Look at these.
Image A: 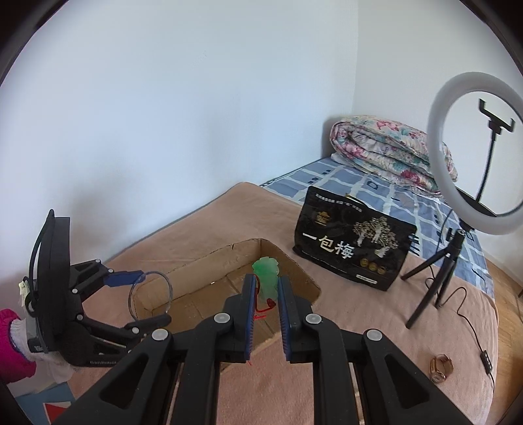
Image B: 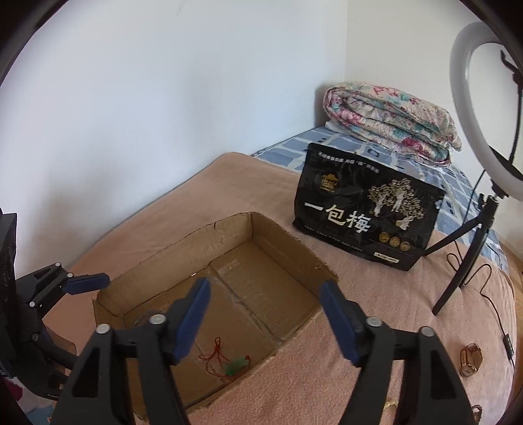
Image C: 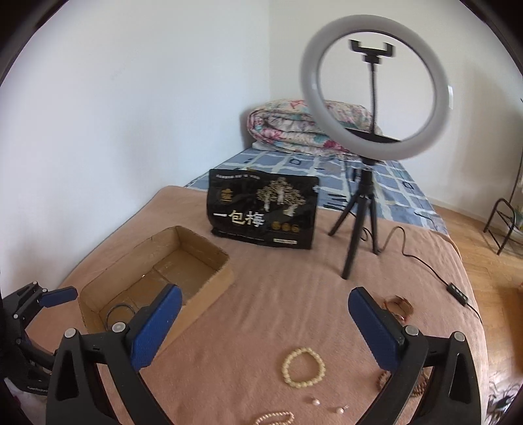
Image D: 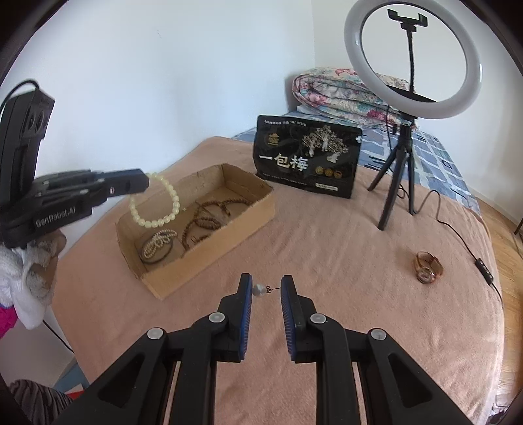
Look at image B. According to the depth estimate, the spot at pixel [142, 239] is thirteen inches from the camera.
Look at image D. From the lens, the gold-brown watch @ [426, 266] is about ten inches away.
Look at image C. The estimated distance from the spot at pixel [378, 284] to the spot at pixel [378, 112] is fifty-four inches.
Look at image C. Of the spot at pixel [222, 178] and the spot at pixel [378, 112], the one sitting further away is the spot at pixel [378, 112].
